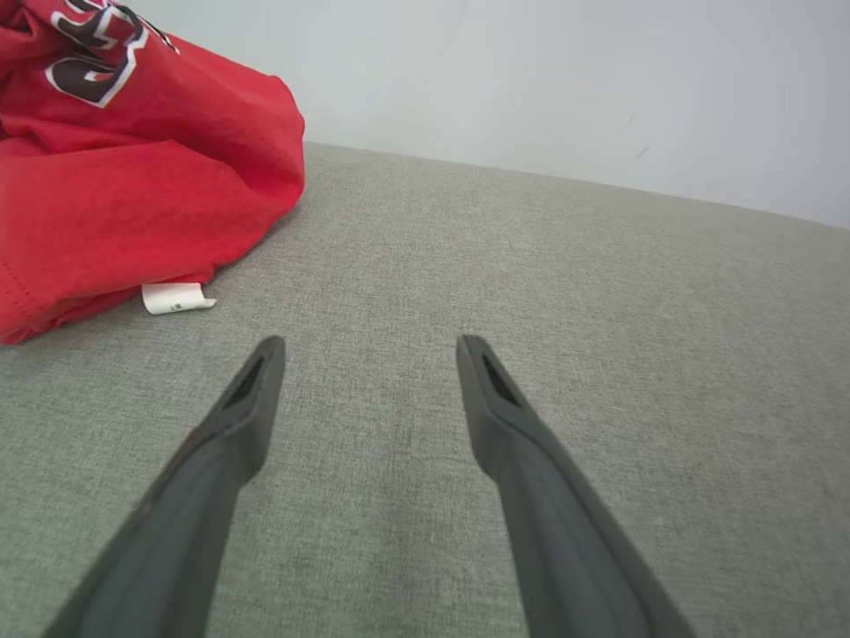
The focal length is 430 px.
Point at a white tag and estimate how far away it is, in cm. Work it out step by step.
Position in the image: (174, 298)
Edges: (142, 300), (204, 295)
Span in pixels = √((204 − 142)² + (300 − 295)²) = 62 px
Actual span ≈ 2.7 cm
Distance from the camera = focal length × actual span ÷ span in pixels = 430 × 2.7 ÷ 62 = 18.7 cm
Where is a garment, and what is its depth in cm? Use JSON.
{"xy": [92, 167], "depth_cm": 17.3}
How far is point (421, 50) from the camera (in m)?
0.481
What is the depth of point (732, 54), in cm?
44.5
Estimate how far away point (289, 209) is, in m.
0.250
